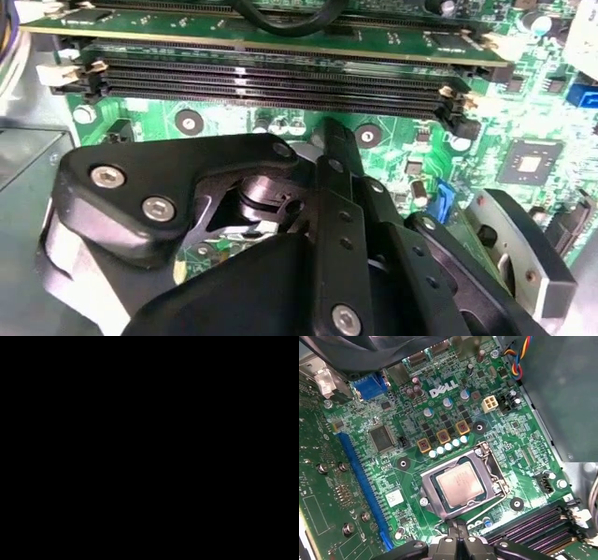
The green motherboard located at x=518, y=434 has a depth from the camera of 6.6 in.
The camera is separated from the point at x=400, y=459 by 6.5 in.
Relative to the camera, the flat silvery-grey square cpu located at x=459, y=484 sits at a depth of 6.2 in.
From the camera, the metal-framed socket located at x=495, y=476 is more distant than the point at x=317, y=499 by 2.3 in.
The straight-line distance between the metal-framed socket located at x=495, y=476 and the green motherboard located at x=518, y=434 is 1.7 in.
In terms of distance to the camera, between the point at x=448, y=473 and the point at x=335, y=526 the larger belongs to the point at x=448, y=473.
